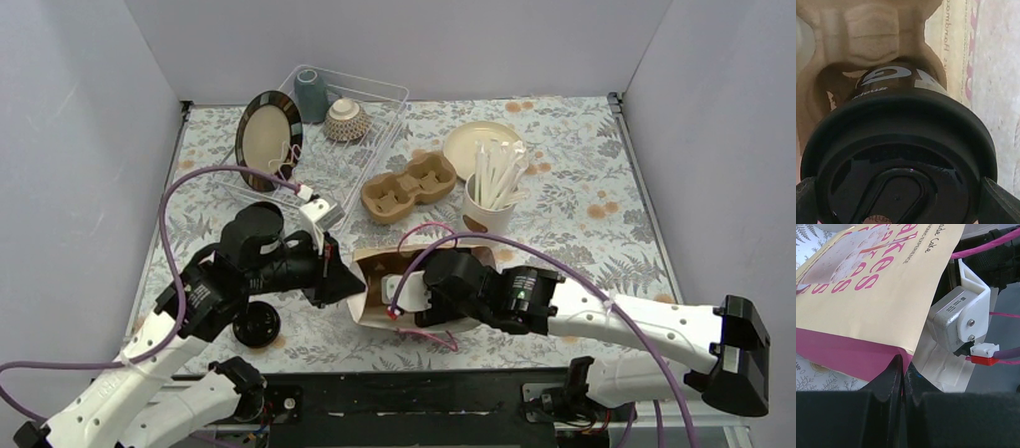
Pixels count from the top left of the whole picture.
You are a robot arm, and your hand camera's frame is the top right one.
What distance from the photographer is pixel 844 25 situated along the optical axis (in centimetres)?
20.8

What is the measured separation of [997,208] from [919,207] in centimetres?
3.8

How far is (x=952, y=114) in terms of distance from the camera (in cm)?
13.4

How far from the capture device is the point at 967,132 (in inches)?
5.37

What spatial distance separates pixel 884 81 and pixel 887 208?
0.194 feet

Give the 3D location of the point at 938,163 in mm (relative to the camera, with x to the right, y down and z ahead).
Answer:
(12, 20, 131)

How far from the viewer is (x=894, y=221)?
145 millimetres

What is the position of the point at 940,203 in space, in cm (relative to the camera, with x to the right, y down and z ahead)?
(1.4, 3.8, 13.7)

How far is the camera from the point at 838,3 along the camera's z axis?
204 millimetres

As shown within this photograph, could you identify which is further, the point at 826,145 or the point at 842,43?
the point at 842,43

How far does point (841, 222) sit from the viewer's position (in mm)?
144

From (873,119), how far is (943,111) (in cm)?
2.8

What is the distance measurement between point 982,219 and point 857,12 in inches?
5.54

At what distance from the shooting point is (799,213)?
0.112 m

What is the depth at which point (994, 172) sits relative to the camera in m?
0.142

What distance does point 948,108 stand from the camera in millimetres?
134

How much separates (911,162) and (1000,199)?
1.43 inches

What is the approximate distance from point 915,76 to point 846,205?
70mm

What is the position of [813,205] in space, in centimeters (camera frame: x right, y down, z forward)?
(-3.8, 3.7, 13.0)
